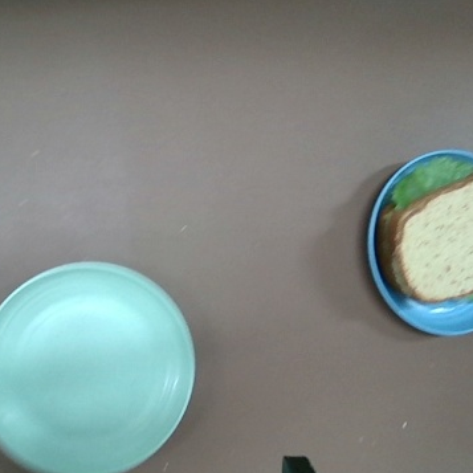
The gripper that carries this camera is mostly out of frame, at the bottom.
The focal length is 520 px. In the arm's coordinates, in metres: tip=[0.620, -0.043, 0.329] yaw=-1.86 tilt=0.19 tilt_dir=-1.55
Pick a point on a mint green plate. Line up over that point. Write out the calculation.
Mint green plate: at (85, 359)
Spot straight below the gripper: (91, 329)
Error right in the image ≈ -0.006 m
Error up in the image ≈ -0.029 m
Image right, in the arm's axes = (cos(yaw), sin(yaw)) = (cos(-1.86), sin(-1.86)) = (-0.285, -0.958)
Image up, in the arm's axes = (-sin(yaw), cos(yaw)) = (0.958, -0.285)
Move = error right × image right + error up × image up = -0.006 × (-0.285, -0.958) + (-0.029) × (0.958, -0.285) = (-0.026, 0.014) m
Target = tip + move = (0.620, -0.043) + (-0.026, 0.014) = (0.594, -0.029) m
Distance to move = √((-0.026)² + 0.014²) = 0.030 m
Already lined up (within 0.02 m)? 0.030 ≥ 0.02, so no
